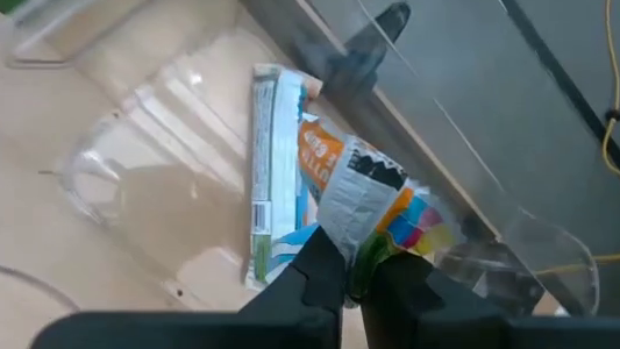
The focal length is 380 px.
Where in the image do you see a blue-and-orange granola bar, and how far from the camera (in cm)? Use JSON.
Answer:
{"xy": [342, 168], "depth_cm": 9.0}

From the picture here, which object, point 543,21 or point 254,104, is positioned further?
point 543,21

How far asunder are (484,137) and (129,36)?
1.411m

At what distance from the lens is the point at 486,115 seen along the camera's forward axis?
4.637 ft

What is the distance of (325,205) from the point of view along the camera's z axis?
92mm

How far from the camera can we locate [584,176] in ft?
5.378

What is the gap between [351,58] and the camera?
0.772ft

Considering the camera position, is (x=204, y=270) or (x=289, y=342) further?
(x=204, y=270)

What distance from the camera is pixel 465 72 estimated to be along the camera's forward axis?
138.2 centimetres

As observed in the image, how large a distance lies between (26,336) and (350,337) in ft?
0.611

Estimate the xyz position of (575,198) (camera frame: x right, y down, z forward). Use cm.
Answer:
(114.8, 10.3, 160.9)

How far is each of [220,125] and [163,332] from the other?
208 mm

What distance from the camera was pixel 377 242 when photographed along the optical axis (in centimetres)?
8.3

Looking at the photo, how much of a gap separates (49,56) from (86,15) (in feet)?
0.101

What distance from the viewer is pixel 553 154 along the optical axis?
5.116ft

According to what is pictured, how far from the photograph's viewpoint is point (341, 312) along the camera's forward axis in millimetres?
61

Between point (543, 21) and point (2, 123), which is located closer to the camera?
point (2, 123)

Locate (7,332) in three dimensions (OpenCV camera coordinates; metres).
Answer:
(-0.154, 0.080, 0.190)
